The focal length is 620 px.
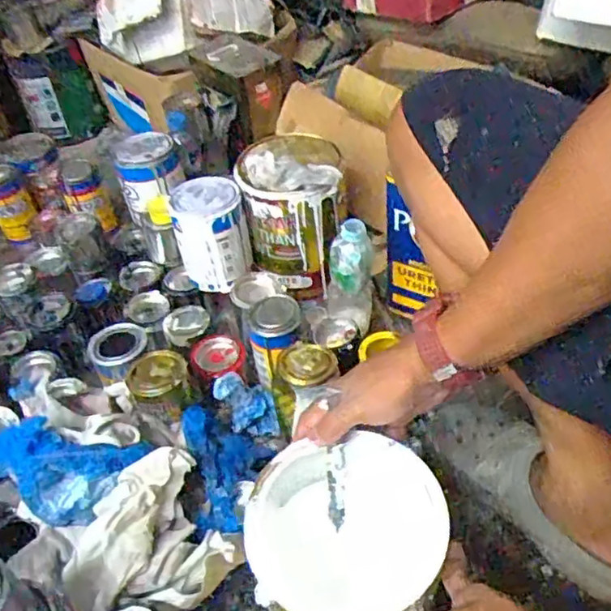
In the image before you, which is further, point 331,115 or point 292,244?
point 331,115

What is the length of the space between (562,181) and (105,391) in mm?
590

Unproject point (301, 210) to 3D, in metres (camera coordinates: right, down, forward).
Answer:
(-0.006, -0.134, 0.870)

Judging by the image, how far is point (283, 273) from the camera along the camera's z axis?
956 millimetres

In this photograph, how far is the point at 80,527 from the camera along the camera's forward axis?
26.40 inches

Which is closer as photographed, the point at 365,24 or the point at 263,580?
the point at 263,580

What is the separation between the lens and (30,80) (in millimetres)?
1274

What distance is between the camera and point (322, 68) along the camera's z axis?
126.8cm

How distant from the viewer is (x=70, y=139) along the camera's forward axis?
52.91 inches

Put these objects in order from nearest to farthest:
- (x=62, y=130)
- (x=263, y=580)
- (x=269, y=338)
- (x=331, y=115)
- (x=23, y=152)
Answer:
(x=263, y=580) → (x=269, y=338) → (x=331, y=115) → (x=23, y=152) → (x=62, y=130)

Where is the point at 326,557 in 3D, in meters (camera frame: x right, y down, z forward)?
(0.019, 0.231, 0.568)

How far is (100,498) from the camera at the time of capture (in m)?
0.668

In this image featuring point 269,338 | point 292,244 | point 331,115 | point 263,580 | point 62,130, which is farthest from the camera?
point 62,130

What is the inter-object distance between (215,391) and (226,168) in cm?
51.1

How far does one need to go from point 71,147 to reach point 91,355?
0.748m

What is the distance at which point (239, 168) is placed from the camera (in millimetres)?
911

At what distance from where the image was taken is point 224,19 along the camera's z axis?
1130 millimetres

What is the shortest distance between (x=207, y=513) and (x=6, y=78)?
999 millimetres

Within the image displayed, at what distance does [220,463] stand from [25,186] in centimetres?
67.4

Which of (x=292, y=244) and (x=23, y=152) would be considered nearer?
(x=292, y=244)

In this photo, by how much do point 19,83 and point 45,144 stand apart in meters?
0.149

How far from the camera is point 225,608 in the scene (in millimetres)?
662

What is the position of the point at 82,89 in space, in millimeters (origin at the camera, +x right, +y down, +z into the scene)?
(-479, -464, 1325)
